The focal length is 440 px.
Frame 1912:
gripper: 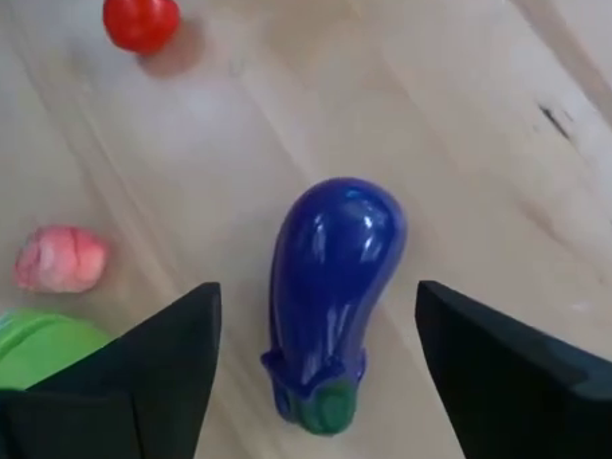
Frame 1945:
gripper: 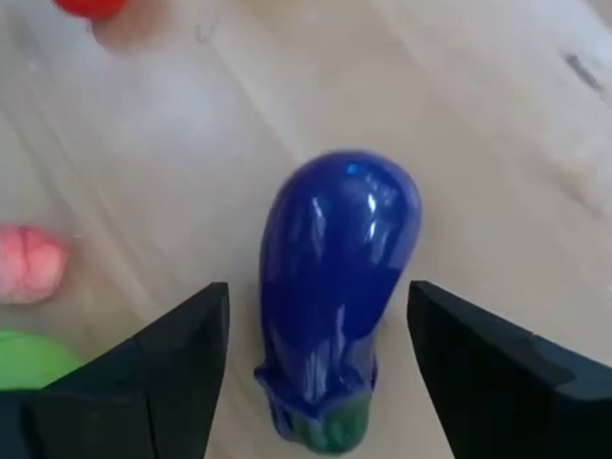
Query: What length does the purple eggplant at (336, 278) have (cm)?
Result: 7.0 cm
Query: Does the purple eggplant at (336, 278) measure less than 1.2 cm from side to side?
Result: No
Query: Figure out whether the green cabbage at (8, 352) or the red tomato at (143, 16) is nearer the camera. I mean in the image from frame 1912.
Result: The green cabbage
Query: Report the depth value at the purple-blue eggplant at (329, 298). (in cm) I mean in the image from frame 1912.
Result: 11.4 cm
